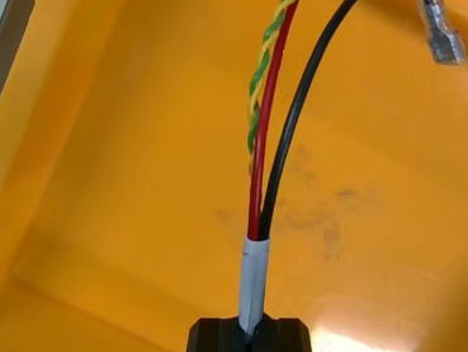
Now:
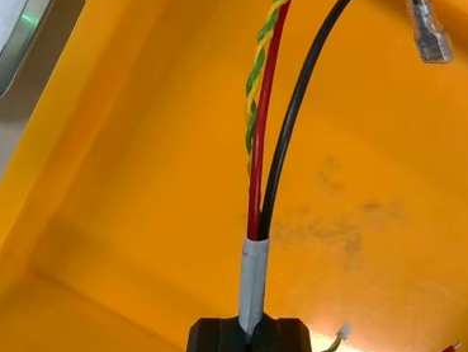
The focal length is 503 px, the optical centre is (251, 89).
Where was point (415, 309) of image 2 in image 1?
[398, 294]
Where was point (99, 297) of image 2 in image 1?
[81, 304]
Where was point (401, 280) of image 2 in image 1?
[381, 265]
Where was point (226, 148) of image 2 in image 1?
[196, 144]
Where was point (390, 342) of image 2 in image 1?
[375, 329]
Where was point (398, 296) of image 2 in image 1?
[380, 282]
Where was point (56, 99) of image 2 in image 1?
[13, 104]
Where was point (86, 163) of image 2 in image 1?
[58, 169]
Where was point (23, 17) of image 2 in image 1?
out of view
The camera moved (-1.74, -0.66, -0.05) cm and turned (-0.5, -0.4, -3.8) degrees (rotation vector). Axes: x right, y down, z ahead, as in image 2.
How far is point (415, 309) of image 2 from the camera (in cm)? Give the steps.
Same point in image 1: (398, 294)
Lens distortion: small
Corrected for the turn = (398, 294) rotated by (0.5, 0.4, 3.8) degrees = (388, 299)
Parallax in x = 388 − 415 = -27 px
Pixels from centre = 388 − 251 = 137 px
Depth = (focal length × move right − pixels from centre × move ahead) ÷ parallax = (503 × (-1.74) − 137 × (-0.05)) ÷ (-27) = (-875.22 − (-6.85)) ÷ (-27) = -868.37 ÷ (-27) = 32.2 cm
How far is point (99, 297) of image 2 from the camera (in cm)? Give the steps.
Same point in image 1: (81, 304)
Lens distortion: small
Corrected for the turn = (81, 304) rotated by (0.5, 0.4, 3.8) degrees = (72, 287)
Parallax in x = 72 − 99 = -27 px
Pixels from centre = 72 − 251 = -179 px
Depth = (focal length × move right − pixels from centre × move ahead) ÷ parallax = (503 × (-1.74) − (-179) × (-0.05)) ÷ (-27) = (-875.22 − 8.95) ÷ (-27) = -884.17 ÷ (-27) = 32.7 cm
